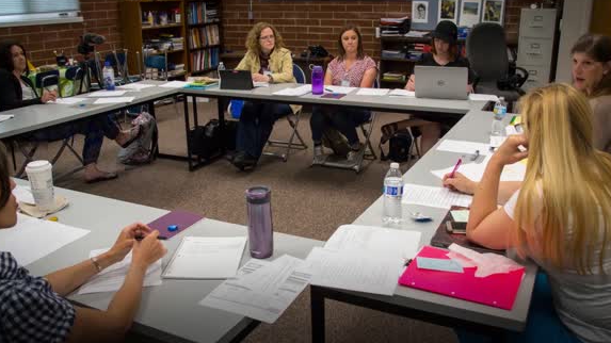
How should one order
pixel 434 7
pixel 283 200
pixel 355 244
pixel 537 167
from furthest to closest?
1. pixel 434 7
2. pixel 283 200
3. pixel 355 244
4. pixel 537 167

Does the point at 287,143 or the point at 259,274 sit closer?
the point at 259,274

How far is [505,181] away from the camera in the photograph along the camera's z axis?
2.10 m

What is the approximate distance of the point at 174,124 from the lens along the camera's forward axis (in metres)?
6.34

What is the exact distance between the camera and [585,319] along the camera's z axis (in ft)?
4.70

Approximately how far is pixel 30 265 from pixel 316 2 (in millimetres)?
6093

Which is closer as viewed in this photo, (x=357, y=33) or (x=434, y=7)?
(x=357, y=33)

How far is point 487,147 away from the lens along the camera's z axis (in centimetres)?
282

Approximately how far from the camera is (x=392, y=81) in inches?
267

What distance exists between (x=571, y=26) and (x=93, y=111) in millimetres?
4520

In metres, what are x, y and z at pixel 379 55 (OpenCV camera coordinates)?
(0.91, -1.42, 6.94)

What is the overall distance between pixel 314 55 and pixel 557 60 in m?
2.73

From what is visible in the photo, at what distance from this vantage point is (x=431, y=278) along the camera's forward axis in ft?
4.88

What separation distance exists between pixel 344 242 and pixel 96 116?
271 cm

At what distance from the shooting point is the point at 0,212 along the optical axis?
123cm

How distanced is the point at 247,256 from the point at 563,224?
2.81 ft

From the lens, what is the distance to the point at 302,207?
3879mm

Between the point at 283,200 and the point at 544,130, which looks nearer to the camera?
the point at 544,130

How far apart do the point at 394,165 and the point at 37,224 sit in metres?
1.22

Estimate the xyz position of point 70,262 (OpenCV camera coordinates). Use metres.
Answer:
(-0.68, 0.27, 1.65)

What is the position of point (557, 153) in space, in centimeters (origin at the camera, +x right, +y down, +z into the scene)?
(64, -4, 142)

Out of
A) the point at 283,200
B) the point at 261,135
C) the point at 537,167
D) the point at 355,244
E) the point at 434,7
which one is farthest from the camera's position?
the point at 434,7

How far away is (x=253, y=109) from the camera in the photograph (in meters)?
4.67
